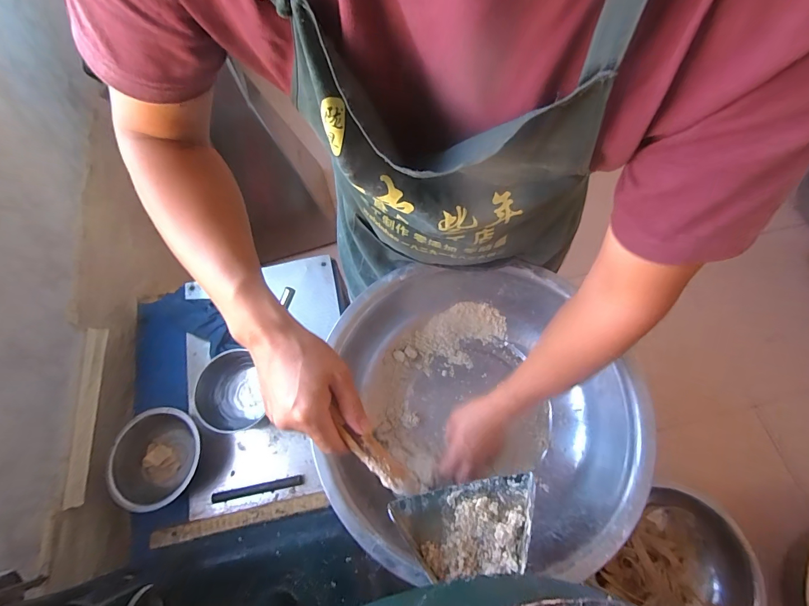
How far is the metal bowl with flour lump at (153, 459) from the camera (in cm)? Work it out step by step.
Edge pixels: (154, 408), (153, 511)
True size ~ 21.7 cm
Size in the image = sqrt((154 - 153)**2 + (511 - 408)**2) = 103 px
Focal length ~ 380 px
Distance from the camera = focal length * true size / size in the image = 380 * 21.7 / 103 = 80.1 cm
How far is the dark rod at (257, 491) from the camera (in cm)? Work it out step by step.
Edge pixels: (211, 499), (304, 479)
True size ~ 20.0 cm
Size in the image = sqrt((304 - 211)**2 + (499 - 479)**2) = 95 px
Distance from the camera = focal length * true size / size in the image = 380 * 20.0 / 95 = 80.0 cm
